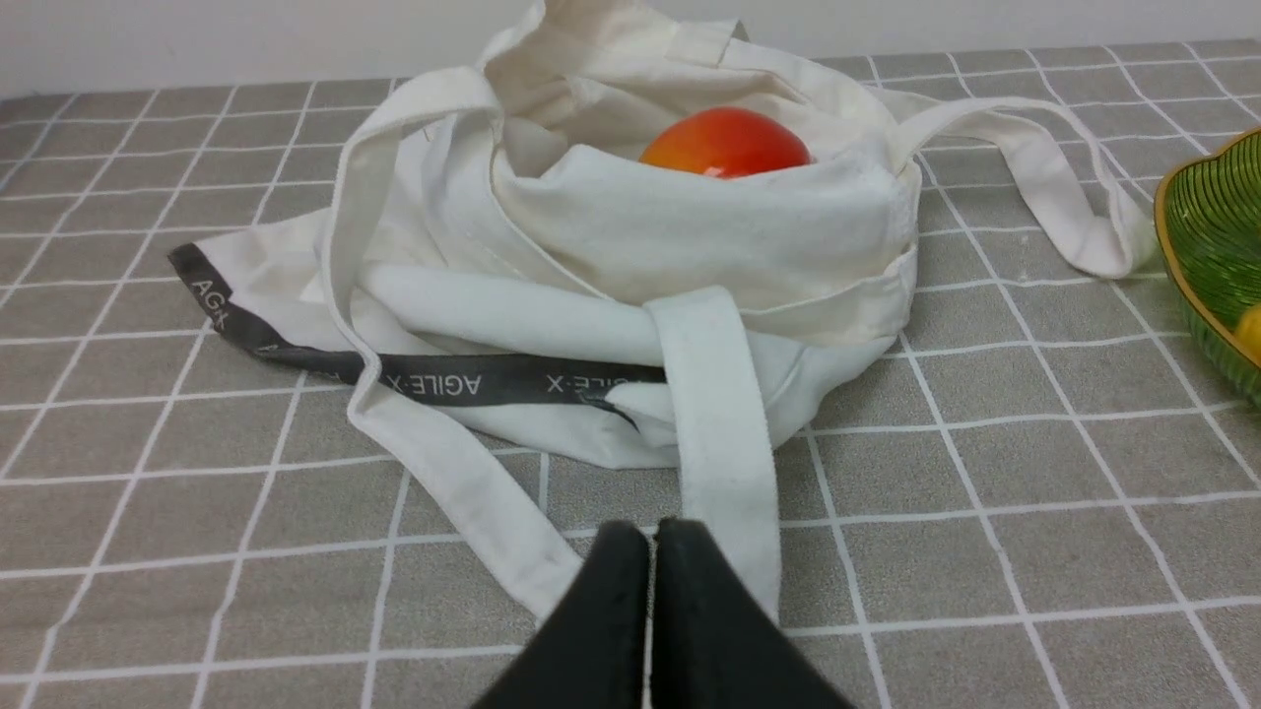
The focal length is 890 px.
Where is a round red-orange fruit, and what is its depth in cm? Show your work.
Position in the image: (726, 143)
Opposite edges: (642, 154), (792, 133)
Apparent size = sqrt((792 - 642)^2 + (154 - 133)^2) = 151 px
True size: about 5.8 cm
Depth = focal length * true size / apparent size = 890 * 5.8 / 151 = 34.2 cm
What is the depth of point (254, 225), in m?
0.425
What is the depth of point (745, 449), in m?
0.243
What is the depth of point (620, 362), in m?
0.278
